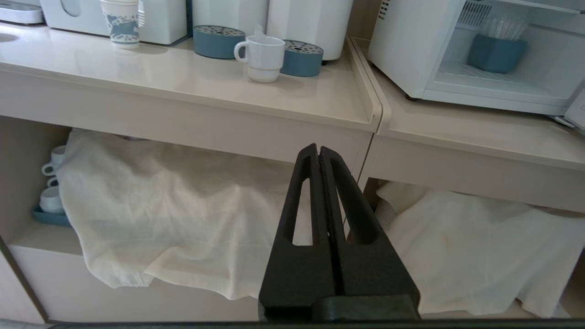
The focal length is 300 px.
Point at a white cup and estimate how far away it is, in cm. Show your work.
Position in the image: (265, 54)
Opposite edges: (255, 80), (260, 43)
Size in the image = sqrt((260 - 255)**2 + (80 - 43)**2) = 37 px
Real size ~ 6.9 cm
Distance from the camera = focal length * real size / size in the image = 300 * 6.9 / 37 = 55.9 cm
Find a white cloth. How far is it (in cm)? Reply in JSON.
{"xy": [173, 206], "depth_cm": 75.6}
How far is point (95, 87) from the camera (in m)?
0.492
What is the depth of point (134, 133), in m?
0.539
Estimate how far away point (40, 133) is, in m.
0.804
